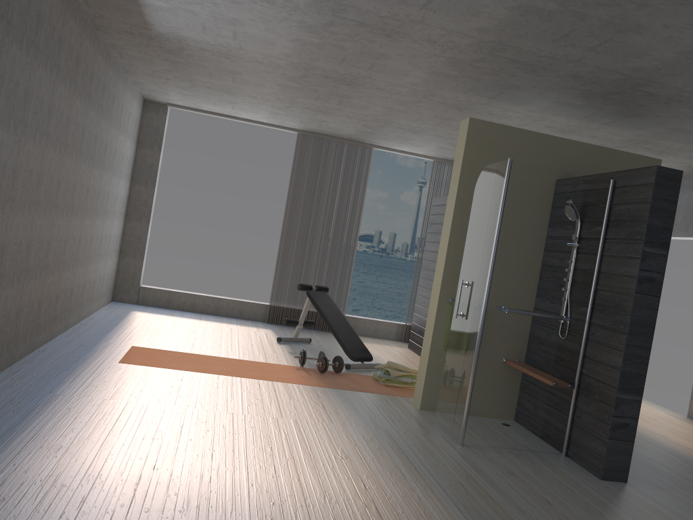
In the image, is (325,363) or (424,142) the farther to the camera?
(424,142)

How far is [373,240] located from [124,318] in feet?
106

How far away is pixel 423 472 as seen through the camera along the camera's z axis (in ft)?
11.9

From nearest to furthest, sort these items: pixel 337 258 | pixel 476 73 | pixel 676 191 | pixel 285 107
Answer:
pixel 676 191 → pixel 476 73 → pixel 285 107 → pixel 337 258

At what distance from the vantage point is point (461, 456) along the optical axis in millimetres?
4063

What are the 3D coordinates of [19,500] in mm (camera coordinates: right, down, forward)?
(-1367, 1002, 2508)

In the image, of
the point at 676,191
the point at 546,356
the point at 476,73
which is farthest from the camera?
the point at 476,73

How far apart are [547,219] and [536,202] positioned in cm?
14

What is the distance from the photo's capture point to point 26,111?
3.88 metres

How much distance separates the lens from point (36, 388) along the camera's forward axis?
13.1 ft

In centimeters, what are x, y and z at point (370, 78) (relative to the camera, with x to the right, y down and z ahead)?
(21, -160, 531)

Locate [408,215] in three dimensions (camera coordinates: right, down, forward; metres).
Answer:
(3.96, -2.83, 38.38)

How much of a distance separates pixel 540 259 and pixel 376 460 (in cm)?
184

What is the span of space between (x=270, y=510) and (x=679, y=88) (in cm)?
390

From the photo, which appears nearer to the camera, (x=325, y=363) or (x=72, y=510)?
(x=72, y=510)

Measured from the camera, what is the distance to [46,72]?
4.13 m

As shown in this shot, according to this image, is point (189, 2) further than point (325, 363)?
No

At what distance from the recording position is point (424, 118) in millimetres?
6481

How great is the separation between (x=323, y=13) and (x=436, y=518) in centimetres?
315

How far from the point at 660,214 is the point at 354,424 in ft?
8.40

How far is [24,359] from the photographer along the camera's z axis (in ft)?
15.1

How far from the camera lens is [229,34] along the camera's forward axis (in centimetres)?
473

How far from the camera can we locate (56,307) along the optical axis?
538cm
